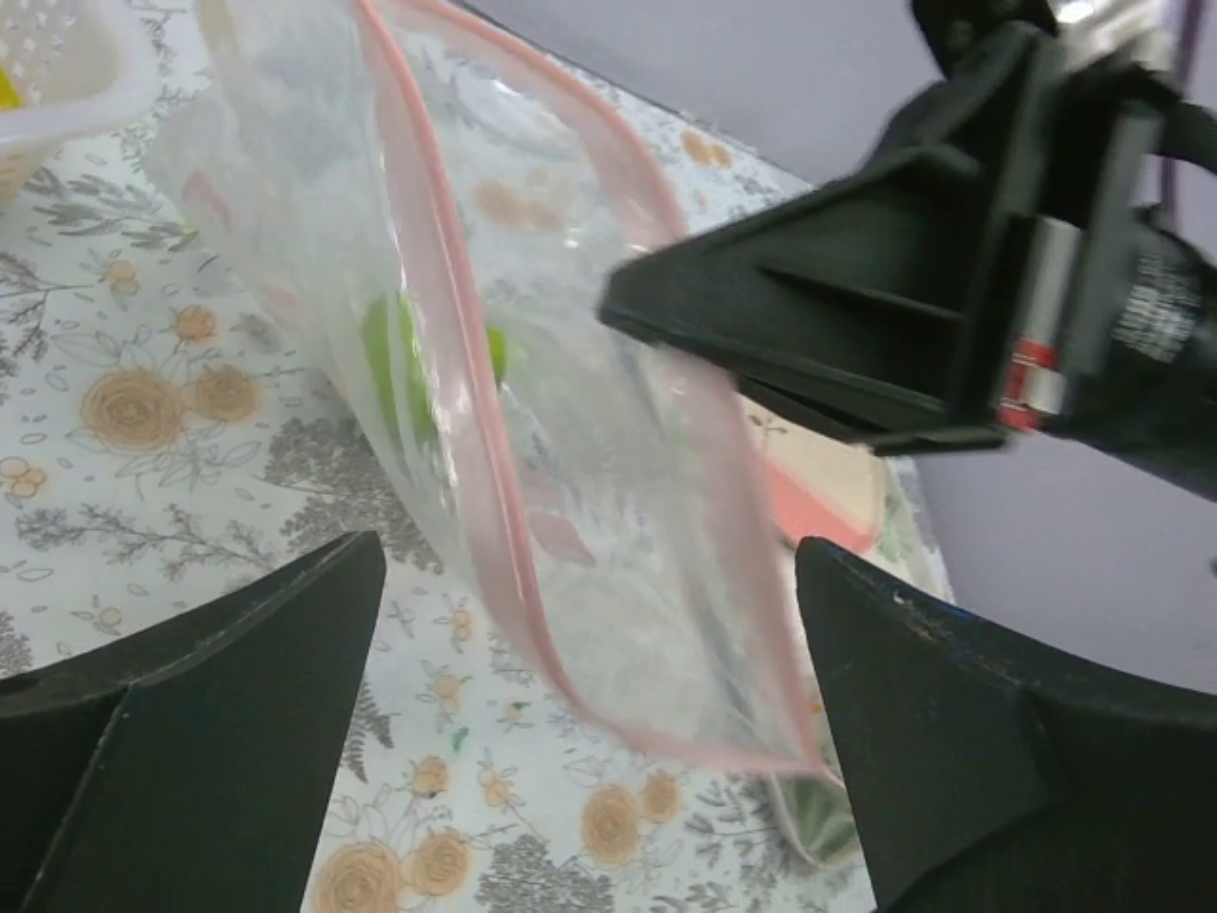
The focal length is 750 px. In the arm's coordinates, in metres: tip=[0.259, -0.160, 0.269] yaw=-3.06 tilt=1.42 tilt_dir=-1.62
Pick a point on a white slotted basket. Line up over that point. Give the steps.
White slotted basket: at (78, 58)
Spot straight below the gripper: (221, 715)
Gap right in the picture ≈ -0.131 m
Gap up in the picture ≈ 0.216 m
Picture right, in the arm's axes = (cos(yaw), sin(yaw)) = (cos(-3.06), sin(-3.06)) = (-0.997, -0.082)
Picture up, in the arm's axes = (-sin(yaw), cos(yaw)) = (0.082, -0.997)
Move = gap right · picture right + gap up · picture up = -0.131 · (-0.997, -0.082) + 0.216 · (0.082, -0.997) = (0.148, -0.205) m
Target = tip + move = (0.259, -0.160) + (0.148, -0.205) = (0.407, -0.365) m
Distance to move = √(0.148² + (-0.205)²) = 0.253 m
Lined up to begin with (within 0.02 m)? 0.253 ≥ 0.02, so no
